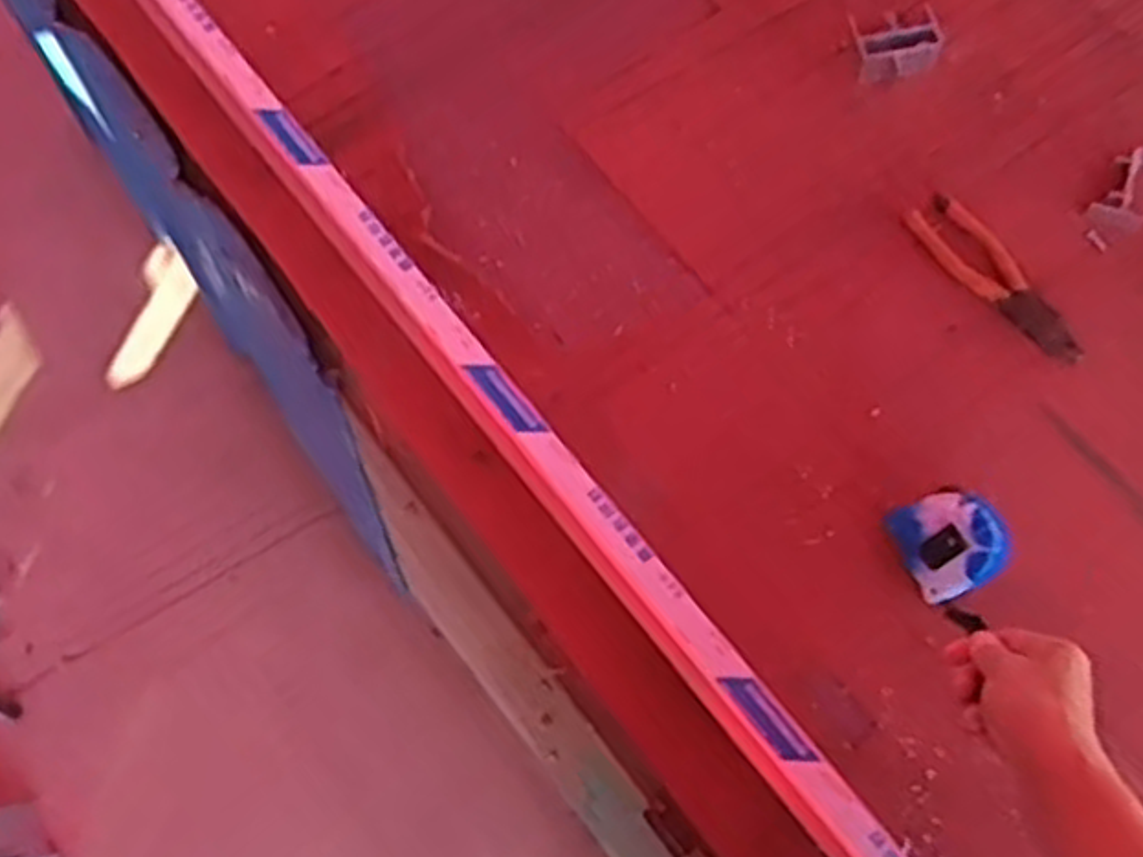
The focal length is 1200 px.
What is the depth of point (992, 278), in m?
0.931
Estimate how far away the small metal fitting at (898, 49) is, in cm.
101.7
